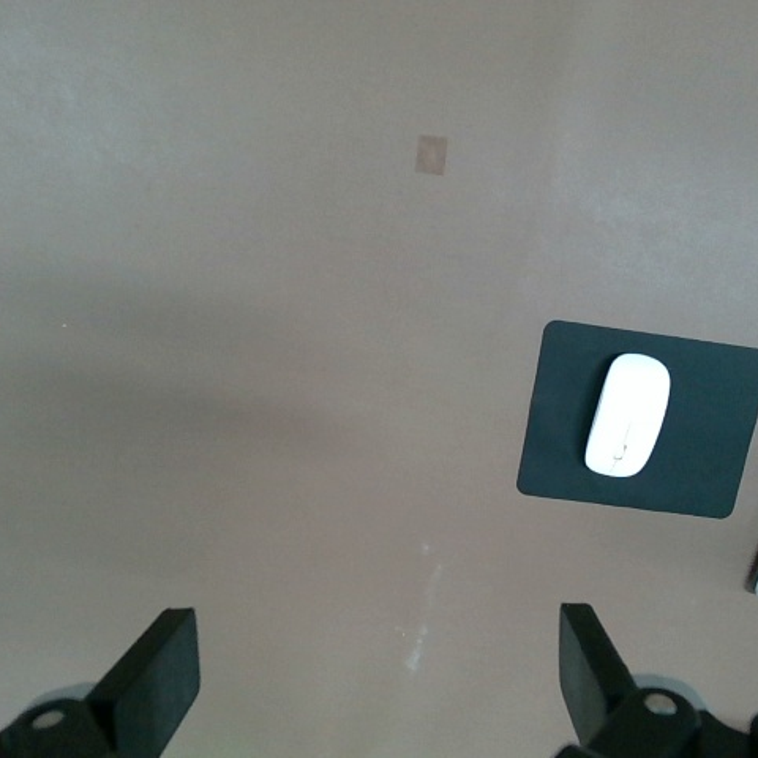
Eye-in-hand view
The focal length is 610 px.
Input: Distance of the mouse near (x=627, y=422) from the lens?
Output: 530 millimeters
Input: What's the biggest dimension of the mouse near (x=627, y=422)?
Output: 110 millimeters
Input: Any idea how wide the mouse near (x=627, y=422) is?
Output: 59 millimeters
